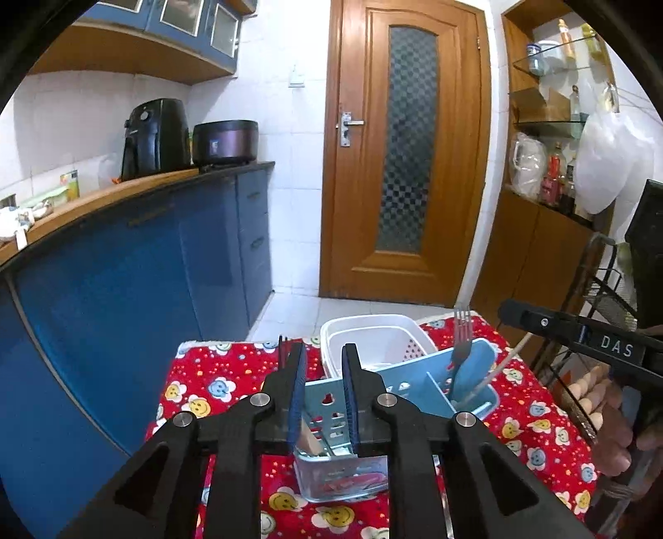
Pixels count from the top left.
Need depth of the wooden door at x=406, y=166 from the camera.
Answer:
The depth is 115.3 cm.
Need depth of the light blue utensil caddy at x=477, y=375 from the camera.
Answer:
The depth is 21.6 cm.
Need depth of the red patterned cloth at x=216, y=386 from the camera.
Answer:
The depth is 30.9 cm.
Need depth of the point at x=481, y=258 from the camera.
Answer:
The depth is 129.7 cm.
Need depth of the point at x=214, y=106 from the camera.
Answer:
The depth is 106.1 cm.
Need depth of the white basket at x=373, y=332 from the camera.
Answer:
The depth is 34.2 cm.
